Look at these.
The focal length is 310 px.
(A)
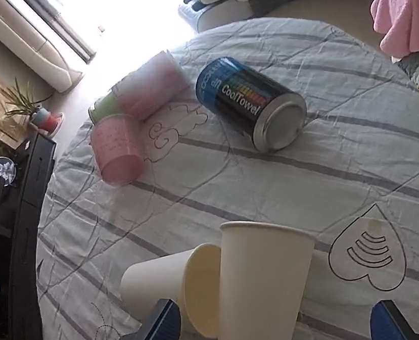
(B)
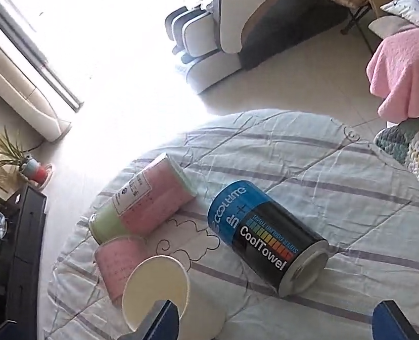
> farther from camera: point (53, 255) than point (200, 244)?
Yes
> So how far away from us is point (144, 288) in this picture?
10.3in or so.
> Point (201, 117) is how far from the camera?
That's 68.7in.
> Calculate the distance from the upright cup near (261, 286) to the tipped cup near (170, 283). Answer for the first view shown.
About 2.5in, straight-line.
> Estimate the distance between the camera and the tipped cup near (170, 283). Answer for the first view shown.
8.2in, roughly.
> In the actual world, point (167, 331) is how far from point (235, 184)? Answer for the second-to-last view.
Looks like 8.4in.
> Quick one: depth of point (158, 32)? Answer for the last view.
The depth is 108.7in.
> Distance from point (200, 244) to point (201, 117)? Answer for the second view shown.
Straight line: 56.7in.
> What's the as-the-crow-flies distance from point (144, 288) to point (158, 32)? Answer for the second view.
That's roughly 114.5in.
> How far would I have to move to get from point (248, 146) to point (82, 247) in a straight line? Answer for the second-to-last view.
My estimate is 9.7in.
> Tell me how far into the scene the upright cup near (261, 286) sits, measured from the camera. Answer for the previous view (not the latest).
Somewhere near 7.6in.
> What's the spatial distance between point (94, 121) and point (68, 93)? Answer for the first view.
Close to 97.8in.
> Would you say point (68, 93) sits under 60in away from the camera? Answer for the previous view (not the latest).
No
